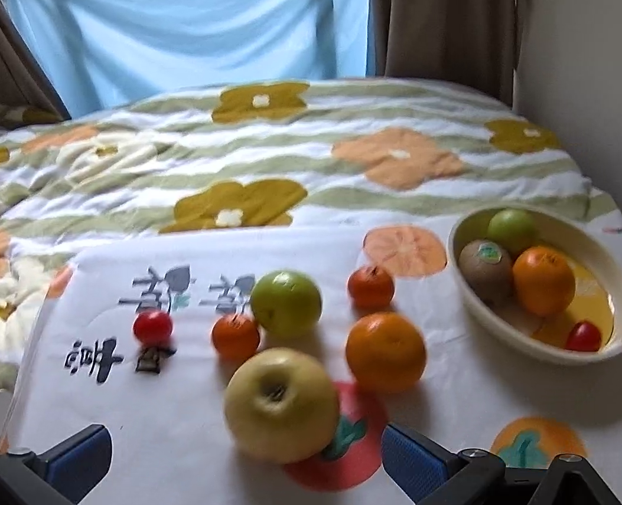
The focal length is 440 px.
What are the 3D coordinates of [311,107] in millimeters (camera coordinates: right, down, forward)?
(11, -394, 1152)

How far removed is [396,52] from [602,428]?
1423mm

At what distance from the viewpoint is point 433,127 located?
3.501ft

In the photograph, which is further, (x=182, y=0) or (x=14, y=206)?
(x=182, y=0)

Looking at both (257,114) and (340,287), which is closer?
(340,287)

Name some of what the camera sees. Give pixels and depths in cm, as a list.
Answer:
- white fruit-print cloth [195, 487]: 24.5 cm
- round green apple [286, 304]: 31.7 cm

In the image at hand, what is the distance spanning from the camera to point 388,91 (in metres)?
1.218

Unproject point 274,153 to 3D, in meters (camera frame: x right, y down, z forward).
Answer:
(-0.075, -0.223, 0.966)

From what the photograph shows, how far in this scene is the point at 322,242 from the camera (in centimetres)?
43.7

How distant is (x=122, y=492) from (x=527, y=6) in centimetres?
164.3

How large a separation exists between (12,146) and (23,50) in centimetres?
50.7

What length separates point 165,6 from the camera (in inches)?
53.20

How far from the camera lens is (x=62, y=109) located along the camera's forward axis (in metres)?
1.469

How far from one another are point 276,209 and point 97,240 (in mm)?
349

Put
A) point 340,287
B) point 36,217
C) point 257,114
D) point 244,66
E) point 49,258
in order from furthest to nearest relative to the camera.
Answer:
1. point 244,66
2. point 257,114
3. point 36,217
4. point 49,258
5. point 340,287

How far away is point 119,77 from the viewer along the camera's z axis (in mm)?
1475

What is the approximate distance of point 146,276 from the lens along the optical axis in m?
0.403

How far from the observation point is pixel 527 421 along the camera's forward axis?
27.8 centimetres
